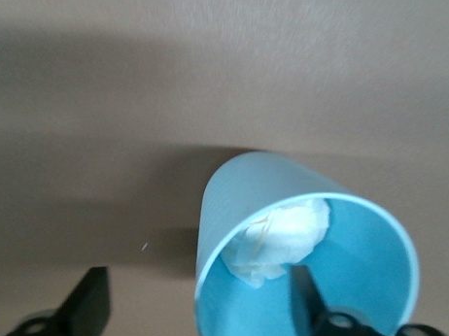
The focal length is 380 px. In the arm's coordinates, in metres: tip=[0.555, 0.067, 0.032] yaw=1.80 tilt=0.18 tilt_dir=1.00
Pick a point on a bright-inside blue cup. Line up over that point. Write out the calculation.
Bright-inside blue cup: pixel (363, 266)
Going straight down, the gripper lands at: (200, 276)
Offset right in the image: about 0.064 m
Offset up in the image: about 0.012 m
Image right, in the arm's axes = (cos(yaw), sin(yaw)) = (cos(1.80), sin(1.80)) = (-0.227, 0.974)
Image up, in the arm's axes = (-sin(yaw), cos(yaw)) = (-0.974, -0.227)
Move = offset right * image right + offset up * image up = 0.064 * (-0.227, 0.974) + 0.012 * (-0.974, -0.227) = (-0.026, 0.060) m
Goal = tip + move = (0.555, 0.067) + (-0.026, 0.060) = (0.529, 0.127) m
Length of the move = sqrt((-0.026)^2 + 0.060^2) = 0.065 m
Lined up already (within 0.02 m)? 0.065 >= 0.02, so no
